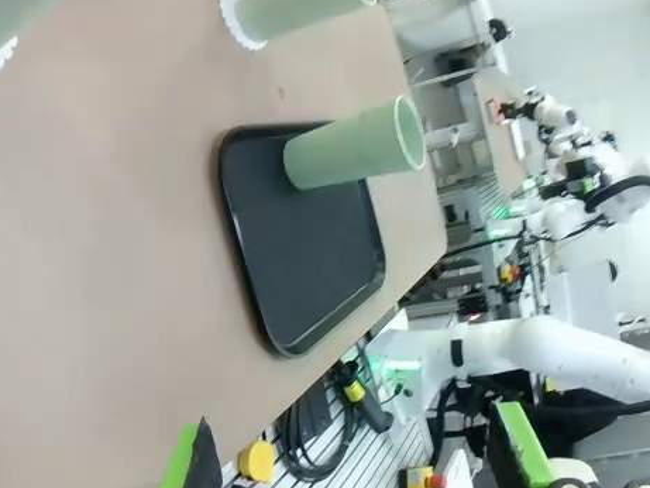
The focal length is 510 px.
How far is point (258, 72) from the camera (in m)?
0.60
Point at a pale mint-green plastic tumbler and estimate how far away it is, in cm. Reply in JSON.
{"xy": [375, 143], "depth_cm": 55.0}
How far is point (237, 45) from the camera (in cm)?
56.9
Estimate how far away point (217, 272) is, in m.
0.48
